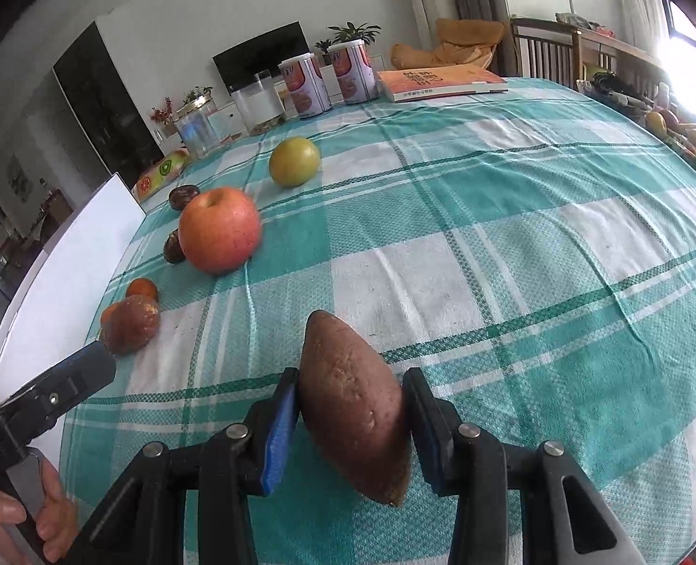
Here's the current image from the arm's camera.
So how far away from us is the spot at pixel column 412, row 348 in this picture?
Roughly 13.5 centimetres.
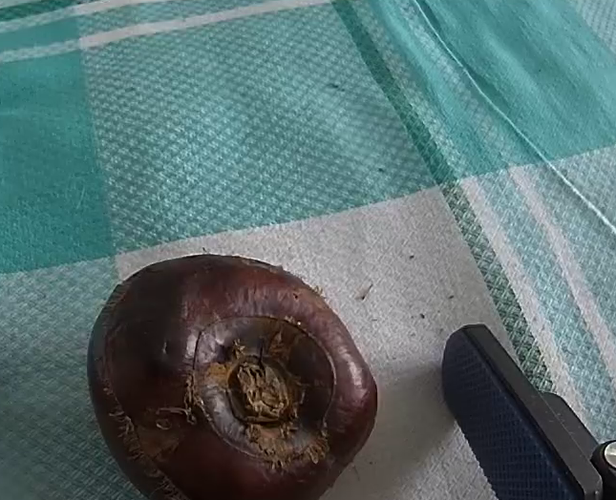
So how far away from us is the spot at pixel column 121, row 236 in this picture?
Roughly 12.6 centimetres.
